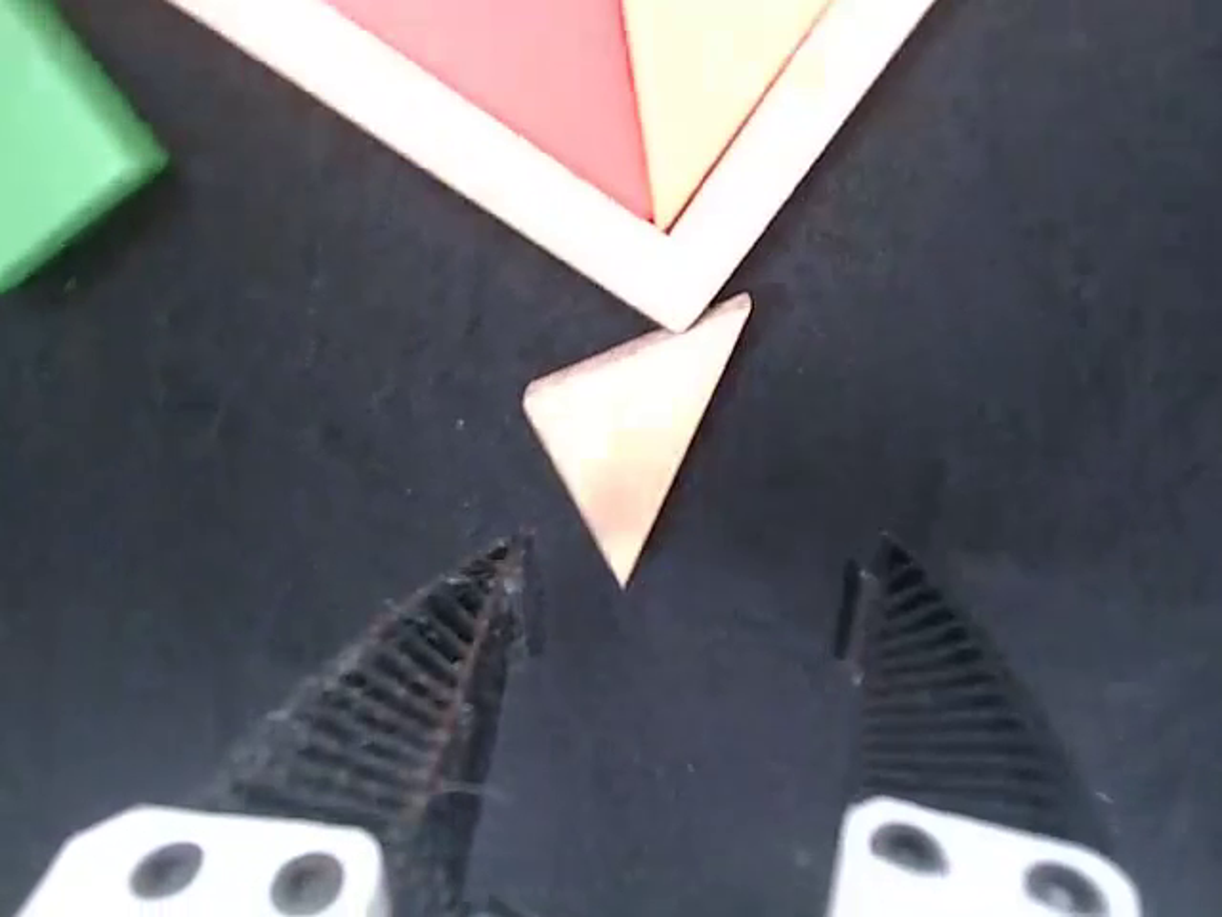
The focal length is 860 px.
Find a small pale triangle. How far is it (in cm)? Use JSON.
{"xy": [632, 430], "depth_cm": 13.0}
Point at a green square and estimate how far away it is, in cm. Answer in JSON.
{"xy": [58, 165], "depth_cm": 11.2}
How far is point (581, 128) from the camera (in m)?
0.109
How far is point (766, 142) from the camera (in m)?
0.107
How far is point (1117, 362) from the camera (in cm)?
12.2
